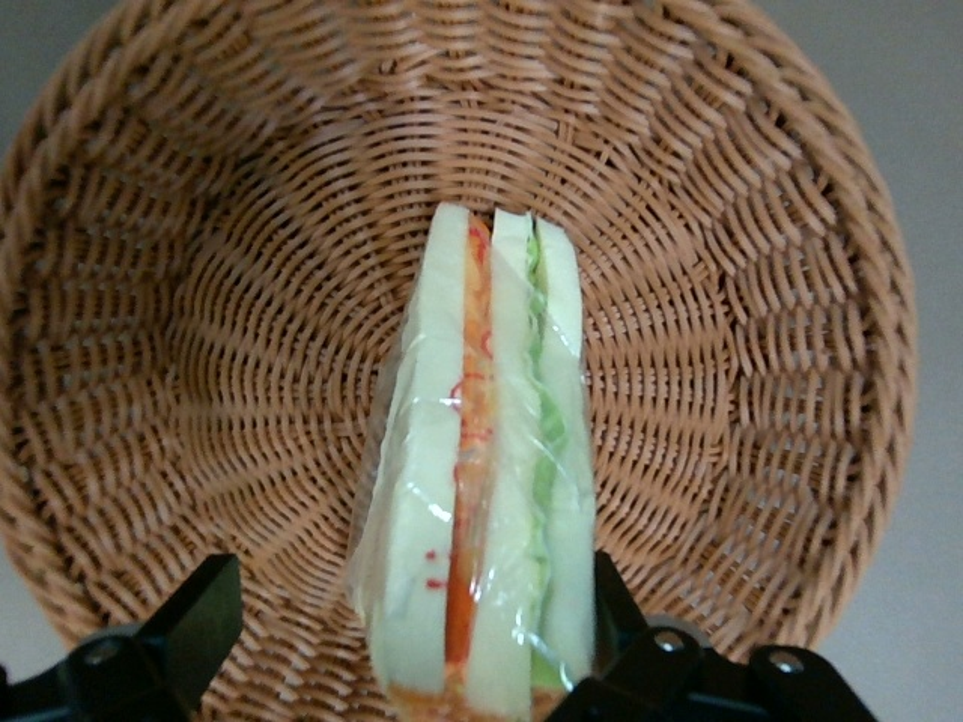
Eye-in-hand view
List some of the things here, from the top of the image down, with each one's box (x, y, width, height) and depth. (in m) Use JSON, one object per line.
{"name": "brown wicker basket", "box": [0, 0, 915, 720], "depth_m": 0.209}
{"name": "wrapped sandwich", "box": [351, 205, 243, 515], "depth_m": 0.132}

